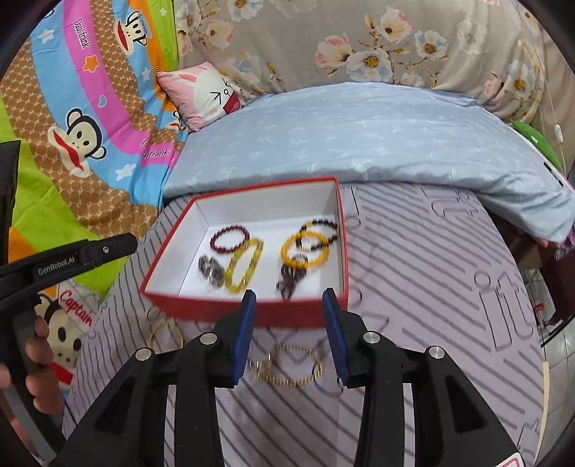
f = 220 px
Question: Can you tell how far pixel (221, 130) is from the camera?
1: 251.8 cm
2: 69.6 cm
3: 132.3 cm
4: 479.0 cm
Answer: 2

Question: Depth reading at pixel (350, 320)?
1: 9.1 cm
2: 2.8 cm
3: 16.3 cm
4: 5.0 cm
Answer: 1

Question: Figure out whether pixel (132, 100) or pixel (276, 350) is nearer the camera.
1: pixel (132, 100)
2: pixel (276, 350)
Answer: 2

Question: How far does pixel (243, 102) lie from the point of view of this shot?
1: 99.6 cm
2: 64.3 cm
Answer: 1

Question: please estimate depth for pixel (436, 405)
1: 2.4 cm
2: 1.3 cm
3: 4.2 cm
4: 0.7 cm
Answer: 3

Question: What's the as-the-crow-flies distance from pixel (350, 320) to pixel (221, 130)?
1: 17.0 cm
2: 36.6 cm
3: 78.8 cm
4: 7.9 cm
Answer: 3

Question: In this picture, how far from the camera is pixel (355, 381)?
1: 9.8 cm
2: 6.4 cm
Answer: 2

